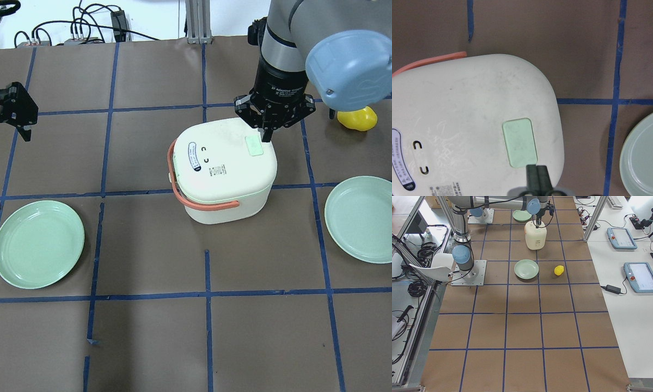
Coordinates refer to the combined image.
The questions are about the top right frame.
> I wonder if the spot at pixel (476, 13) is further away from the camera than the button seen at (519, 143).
Yes.
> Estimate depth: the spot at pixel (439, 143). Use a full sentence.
The distance between the lens and the spot at pixel (439, 143) is 189 millimetres.
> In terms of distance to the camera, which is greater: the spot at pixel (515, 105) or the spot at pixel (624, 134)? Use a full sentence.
Ranking the spot at pixel (515, 105) and the spot at pixel (624, 134) by depth, the farther comes out as the spot at pixel (624, 134).
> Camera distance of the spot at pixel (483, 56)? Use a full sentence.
In this image, the depth of the spot at pixel (483, 56) is roughly 195 millimetres.
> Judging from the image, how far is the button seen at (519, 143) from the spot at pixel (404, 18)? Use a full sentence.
A string stretched from the button seen at (519, 143) to the spot at pixel (404, 18) would measure 311 millimetres.
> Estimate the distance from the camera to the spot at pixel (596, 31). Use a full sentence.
Along the camera's viewing axis, the spot at pixel (596, 31) is 339 millimetres out.
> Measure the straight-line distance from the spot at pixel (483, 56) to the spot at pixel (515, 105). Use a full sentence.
Between the spot at pixel (483, 56) and the spot at pixel (515, 105), the distance is 55 millimetres.
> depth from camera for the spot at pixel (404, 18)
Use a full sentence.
Seen from the camera, the spot at pixel (404, 18) lies at a depth of 353 millimetres.
